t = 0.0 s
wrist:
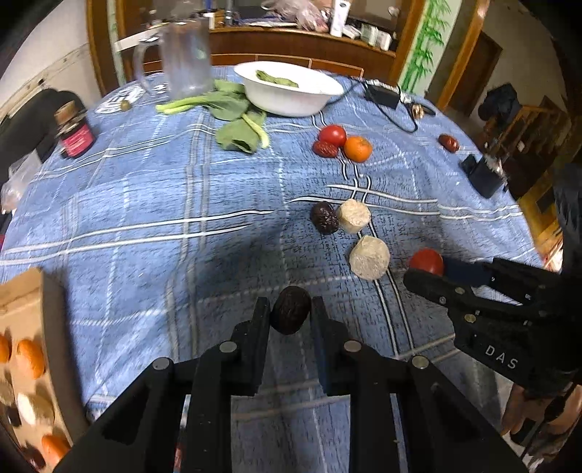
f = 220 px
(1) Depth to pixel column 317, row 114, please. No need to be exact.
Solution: Looks like 28 centimetres.
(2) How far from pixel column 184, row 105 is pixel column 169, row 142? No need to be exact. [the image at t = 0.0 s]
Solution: Around 9 centimetres.
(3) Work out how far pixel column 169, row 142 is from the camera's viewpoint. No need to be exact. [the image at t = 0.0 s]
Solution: It's 22 centimetres away.
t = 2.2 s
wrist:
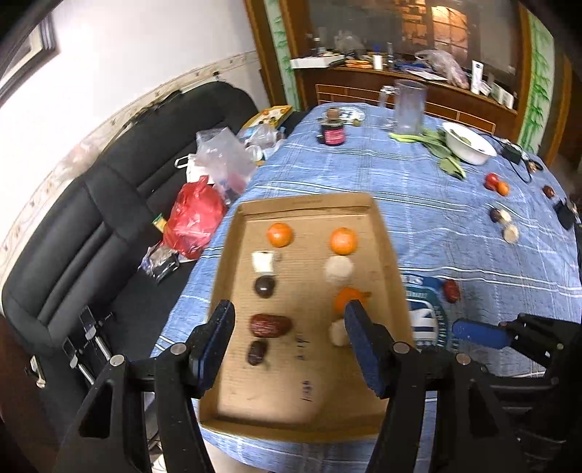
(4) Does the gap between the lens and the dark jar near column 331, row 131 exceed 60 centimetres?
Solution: No
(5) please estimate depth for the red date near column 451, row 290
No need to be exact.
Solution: 22 centimetres or so.
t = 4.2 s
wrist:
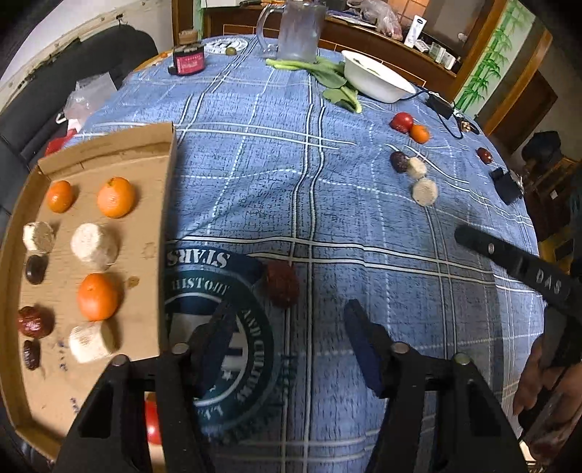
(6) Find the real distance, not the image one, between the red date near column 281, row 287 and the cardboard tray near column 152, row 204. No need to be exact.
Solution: My estimate is 13 centimetres.
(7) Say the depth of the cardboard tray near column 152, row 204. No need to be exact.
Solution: Looks like 17 centimetres.
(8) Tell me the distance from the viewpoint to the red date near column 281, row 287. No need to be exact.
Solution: It's roughly 15 centimetres from the lens.
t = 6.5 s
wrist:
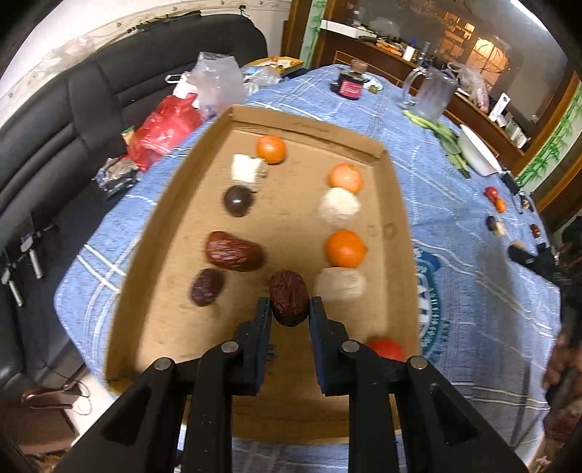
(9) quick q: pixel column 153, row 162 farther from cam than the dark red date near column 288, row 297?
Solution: Yes
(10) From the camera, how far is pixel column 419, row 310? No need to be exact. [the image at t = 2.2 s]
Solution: 23 centimetres from the camera.
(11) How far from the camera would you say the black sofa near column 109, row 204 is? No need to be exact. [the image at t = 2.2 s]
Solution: I'd say 71 centimetres.
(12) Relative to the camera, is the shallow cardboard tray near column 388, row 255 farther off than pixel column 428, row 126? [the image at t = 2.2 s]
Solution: No
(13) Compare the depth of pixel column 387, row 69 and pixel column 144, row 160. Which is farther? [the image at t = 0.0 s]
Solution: Pixel column 387, row 69, I'd say.
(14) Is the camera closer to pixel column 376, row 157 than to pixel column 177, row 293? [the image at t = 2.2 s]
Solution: Yes
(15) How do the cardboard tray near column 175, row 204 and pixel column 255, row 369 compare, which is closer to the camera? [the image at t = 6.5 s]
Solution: Pixel column 255, row 369 is closer to the camera.
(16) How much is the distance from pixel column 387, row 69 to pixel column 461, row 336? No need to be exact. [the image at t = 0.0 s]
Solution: Roughly 93 centimetres in a straight line.
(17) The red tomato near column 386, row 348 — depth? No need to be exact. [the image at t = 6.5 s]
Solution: Depth: 14 centimetres.
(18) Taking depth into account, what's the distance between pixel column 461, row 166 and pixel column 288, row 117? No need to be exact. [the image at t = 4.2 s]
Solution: Looks like 28 centimetres.
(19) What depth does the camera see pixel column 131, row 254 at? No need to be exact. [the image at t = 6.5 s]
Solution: It's roughly 15 centimetres from the lens.
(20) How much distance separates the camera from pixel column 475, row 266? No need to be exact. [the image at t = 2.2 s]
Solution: I'd estimate 24 centimetres.
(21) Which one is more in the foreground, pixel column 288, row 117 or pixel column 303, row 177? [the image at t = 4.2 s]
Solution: Looks like pixel column 303, row 177.
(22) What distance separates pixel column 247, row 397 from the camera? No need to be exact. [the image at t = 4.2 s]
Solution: Approximately 12 centimetres.
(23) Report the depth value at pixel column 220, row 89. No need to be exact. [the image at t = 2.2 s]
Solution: I'd estimate 101 centimetres.
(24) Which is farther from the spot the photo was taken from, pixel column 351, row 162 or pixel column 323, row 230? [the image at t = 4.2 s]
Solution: Pixel column 351, row 162.
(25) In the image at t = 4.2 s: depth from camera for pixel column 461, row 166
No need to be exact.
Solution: Approximately 27 centimetres.
